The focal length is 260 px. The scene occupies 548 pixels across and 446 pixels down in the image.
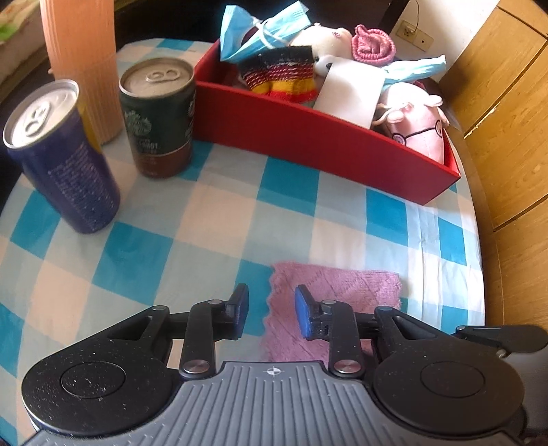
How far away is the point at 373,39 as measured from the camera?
0.720 ft

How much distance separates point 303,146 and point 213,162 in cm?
8.5

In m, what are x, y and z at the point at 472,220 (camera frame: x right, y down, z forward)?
(0.296, -0.018, 0.298)

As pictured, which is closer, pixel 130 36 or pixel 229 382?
pixel 229 382

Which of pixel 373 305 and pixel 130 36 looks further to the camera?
pixel 130 36

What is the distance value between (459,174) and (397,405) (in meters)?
0.27

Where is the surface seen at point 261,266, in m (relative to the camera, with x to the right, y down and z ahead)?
(-0.009, 0.027, 0.203)

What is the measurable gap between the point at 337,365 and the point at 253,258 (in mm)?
148

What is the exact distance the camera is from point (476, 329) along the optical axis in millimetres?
142

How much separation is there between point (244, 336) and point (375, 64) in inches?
12.60

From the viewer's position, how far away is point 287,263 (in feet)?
0.69

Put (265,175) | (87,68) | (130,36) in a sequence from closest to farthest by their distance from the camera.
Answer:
(87,68)
(265,175)
(130,36)

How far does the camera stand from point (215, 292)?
18.6 centimetres

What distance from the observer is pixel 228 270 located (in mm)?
195

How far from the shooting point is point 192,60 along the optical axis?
29.1 cm

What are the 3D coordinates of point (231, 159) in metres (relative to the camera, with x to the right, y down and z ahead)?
(-0.041, -0.070, 0.237)

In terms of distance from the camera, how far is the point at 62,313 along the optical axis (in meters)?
0.14

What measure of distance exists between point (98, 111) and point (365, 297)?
28.6 cm

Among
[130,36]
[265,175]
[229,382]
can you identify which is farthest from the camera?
[130,36]

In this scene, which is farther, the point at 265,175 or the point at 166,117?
the point at 265,175

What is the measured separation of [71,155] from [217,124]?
5.49 inches

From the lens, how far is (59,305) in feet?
0.47

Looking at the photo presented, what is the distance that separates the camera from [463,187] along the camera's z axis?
31.9cm
